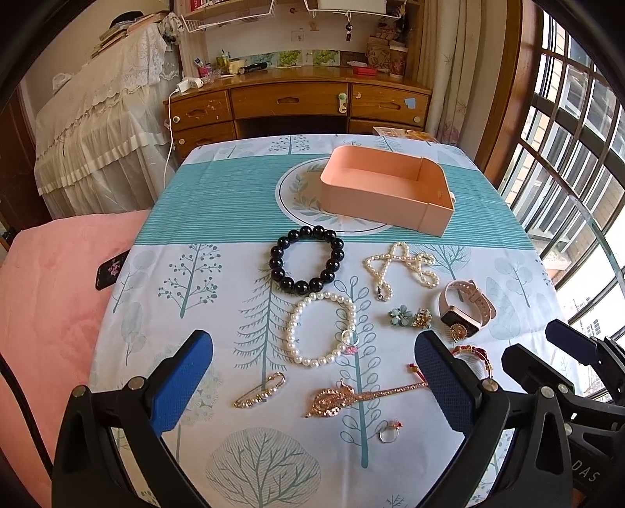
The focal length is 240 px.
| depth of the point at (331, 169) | 34 cm |
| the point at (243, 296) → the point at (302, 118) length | 93 cm |
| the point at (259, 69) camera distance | 99 cm |
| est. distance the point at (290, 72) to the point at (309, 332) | 115 cm |
